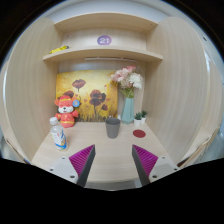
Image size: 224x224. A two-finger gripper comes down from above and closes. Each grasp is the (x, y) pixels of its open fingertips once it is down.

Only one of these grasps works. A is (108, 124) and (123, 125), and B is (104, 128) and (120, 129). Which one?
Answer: B

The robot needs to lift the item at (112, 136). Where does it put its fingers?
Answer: [[104, 128], [120, 128]]

